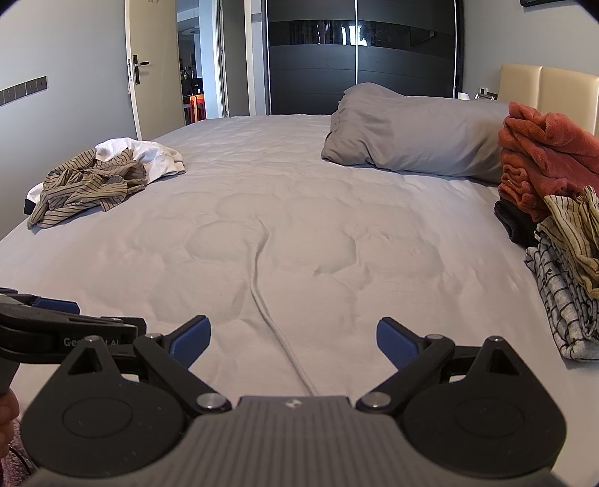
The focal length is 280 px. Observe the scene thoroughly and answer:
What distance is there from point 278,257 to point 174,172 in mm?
458

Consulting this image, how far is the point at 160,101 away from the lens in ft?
6.624

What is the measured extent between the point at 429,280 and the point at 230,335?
0.247m

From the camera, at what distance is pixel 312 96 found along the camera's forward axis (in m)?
2.200

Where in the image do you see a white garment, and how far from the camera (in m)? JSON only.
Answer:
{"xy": [142, 154], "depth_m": 0.630}

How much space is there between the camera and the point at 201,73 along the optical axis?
3184mm

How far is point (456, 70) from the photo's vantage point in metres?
1.780

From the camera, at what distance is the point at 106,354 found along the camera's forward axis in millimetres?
69

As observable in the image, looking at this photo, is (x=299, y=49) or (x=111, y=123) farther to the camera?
(x=299, y=49)

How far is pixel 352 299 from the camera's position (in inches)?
12.15

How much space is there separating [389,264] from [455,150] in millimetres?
480

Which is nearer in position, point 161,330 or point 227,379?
point 227,379

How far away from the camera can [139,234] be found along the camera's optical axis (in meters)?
0.435

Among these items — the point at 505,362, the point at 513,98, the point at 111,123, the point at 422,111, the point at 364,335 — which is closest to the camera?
the point at 505,362

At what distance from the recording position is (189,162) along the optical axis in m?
0.773

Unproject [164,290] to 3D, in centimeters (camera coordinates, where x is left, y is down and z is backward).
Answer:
(16.2, 4.6, -32.2)

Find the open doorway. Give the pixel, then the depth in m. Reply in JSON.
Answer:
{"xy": [194, 75], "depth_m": 3.315}

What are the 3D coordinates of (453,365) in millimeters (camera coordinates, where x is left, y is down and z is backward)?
(-54, 38, -79)

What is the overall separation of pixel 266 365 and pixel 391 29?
2.621 meters

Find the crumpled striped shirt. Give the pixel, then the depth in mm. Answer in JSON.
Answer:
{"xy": [82, 187], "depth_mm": 524}
